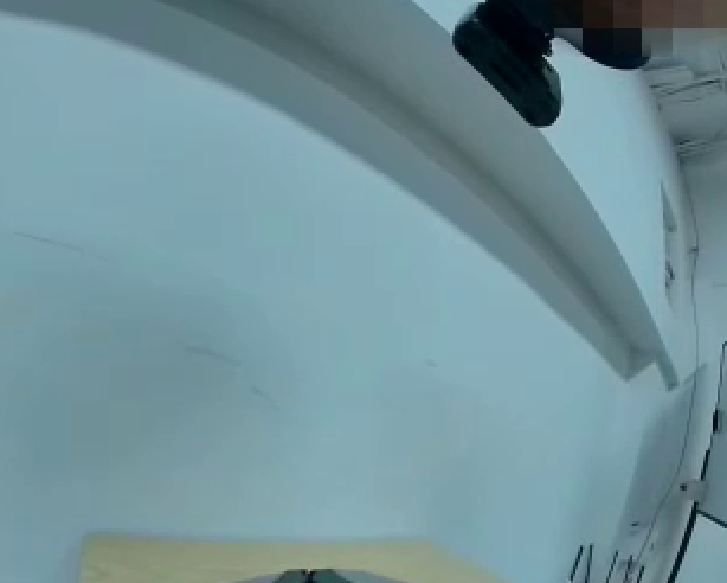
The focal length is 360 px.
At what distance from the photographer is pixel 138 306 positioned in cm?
36.4

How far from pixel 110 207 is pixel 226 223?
5.58 inches

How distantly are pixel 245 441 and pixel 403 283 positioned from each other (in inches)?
14.40

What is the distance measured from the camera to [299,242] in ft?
1.668

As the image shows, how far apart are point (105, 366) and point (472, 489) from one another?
0.739 meters

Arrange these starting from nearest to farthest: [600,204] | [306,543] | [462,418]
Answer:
[306,543] < [462,418] < [600,204]

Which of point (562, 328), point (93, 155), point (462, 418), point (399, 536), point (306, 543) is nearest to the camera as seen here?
point (93, 155)

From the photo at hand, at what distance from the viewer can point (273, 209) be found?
0.491m

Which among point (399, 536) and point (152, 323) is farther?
point (399, 536)

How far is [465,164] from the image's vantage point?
76.0 cm

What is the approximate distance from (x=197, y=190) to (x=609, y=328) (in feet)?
4.734

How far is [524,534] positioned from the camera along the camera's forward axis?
847 millimetres

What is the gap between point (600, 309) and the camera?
3.981 feet

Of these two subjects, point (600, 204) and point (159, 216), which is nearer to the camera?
point (159, 216)

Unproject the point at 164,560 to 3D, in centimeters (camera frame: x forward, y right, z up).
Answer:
(27.6, -21.6, -28.8)

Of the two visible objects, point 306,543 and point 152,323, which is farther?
point 306,543

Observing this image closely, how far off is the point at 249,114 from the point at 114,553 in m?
0.583

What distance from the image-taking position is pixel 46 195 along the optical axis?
317 mm

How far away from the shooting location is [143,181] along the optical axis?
0.388 meters

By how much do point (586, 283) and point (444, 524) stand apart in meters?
0.869

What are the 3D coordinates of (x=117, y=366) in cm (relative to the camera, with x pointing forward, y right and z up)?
(33.7, -27.5, -7.1)

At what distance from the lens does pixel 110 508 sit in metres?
0.293

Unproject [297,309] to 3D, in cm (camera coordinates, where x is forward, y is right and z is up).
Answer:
(49.1, -9.0, -2.3)
